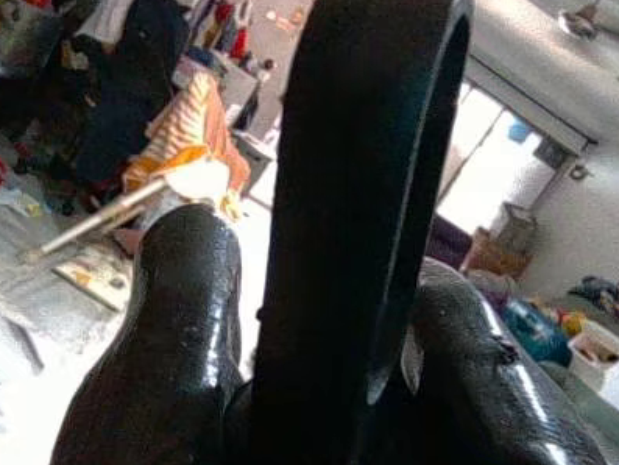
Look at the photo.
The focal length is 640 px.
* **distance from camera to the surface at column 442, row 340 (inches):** 3
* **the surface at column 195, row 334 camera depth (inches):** 3
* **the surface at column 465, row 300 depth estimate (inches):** 3
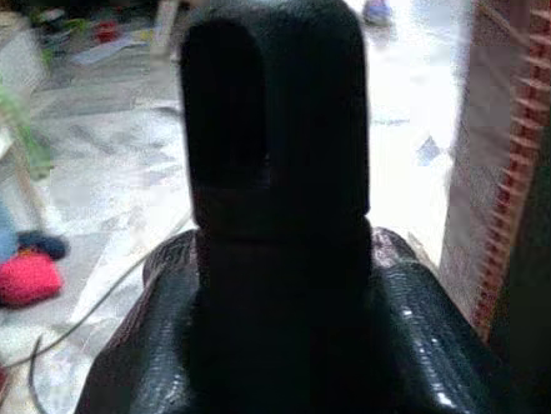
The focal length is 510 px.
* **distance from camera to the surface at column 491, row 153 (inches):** 23
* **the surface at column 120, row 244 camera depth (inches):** 50
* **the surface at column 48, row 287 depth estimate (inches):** 45
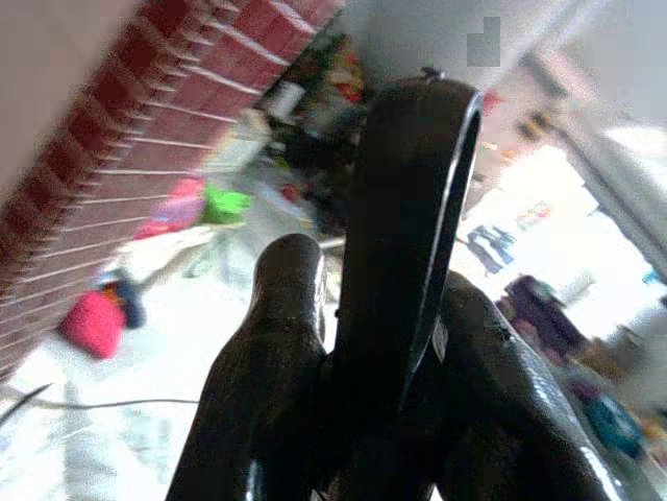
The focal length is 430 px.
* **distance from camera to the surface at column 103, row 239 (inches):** 24
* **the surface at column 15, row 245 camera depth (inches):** 21
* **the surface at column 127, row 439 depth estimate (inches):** 38
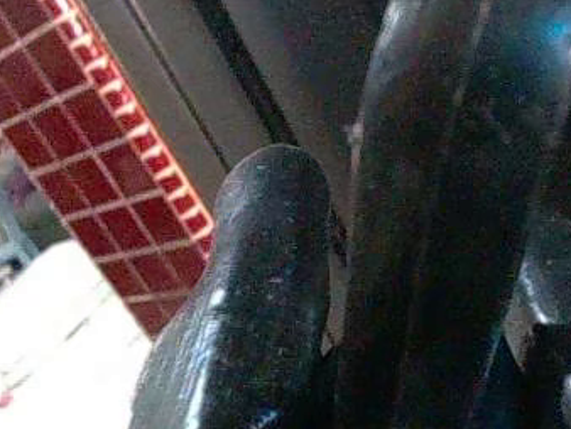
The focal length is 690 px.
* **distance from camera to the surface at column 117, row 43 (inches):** 23
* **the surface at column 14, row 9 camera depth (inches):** 22
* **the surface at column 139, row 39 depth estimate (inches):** 23
